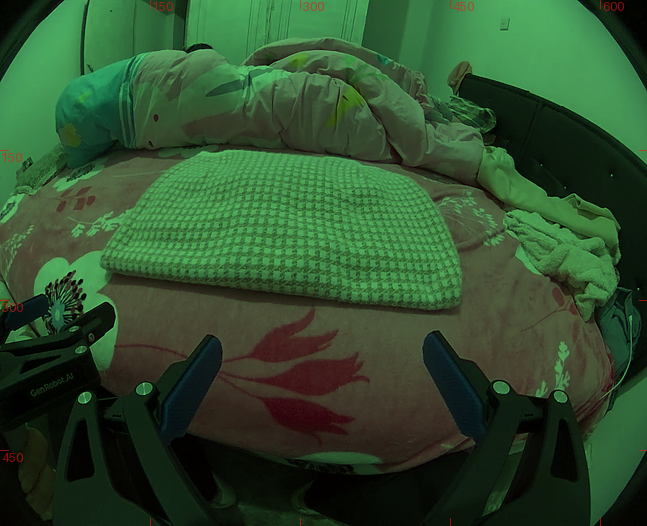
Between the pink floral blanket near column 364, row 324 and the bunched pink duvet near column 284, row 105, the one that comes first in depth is the pink floral blanket.
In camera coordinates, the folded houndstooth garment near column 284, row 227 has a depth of 27.6 centimetres.
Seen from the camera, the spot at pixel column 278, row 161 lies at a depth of 36.5 centimetres.
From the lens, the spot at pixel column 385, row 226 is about 31.5 centimetres away.
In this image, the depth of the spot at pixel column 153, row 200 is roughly 30.0 centimetres.
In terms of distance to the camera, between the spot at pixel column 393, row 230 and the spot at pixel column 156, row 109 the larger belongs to the spot at pixel column 156, row 109.
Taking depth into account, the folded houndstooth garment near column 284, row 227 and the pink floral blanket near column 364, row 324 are 13.8 centimetres apart.
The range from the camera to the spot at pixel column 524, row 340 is 24.0 centimetres.
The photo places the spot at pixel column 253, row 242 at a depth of 26.2 centimetres.
